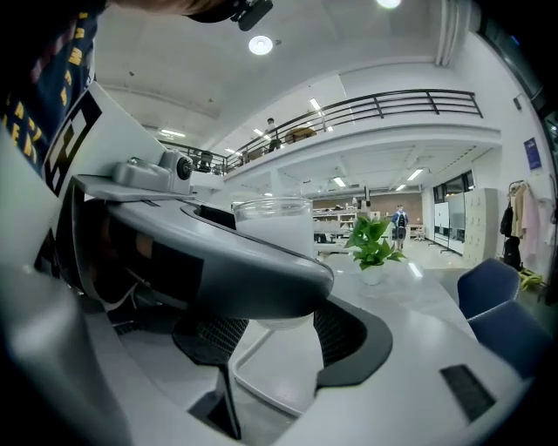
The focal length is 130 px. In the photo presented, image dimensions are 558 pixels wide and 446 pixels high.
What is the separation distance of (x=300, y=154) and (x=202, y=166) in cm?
369.6

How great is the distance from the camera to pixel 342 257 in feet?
3.107

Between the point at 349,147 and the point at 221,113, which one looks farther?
the point at 221,113

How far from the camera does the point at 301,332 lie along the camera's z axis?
0.290 meters

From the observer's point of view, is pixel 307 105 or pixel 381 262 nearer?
pixel 381 262

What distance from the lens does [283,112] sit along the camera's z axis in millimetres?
4649

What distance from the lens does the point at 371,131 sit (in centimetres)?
190.1

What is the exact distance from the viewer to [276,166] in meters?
3.259

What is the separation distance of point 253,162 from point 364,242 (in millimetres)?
3860

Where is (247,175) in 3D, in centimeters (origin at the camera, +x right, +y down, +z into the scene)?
(-102.9, -153.4, 391.8)

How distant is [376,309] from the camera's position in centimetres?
33.7

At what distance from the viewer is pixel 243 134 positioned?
234.31 inches

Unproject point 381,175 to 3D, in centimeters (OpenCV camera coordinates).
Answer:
(361.7, -175.3, 387.5)

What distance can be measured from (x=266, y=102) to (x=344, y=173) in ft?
11.833

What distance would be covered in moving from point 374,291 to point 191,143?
28.413 ft

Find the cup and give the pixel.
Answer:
(272, 219)

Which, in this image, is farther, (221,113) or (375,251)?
(221,113)

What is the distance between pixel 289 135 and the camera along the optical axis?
331.6 centimetres
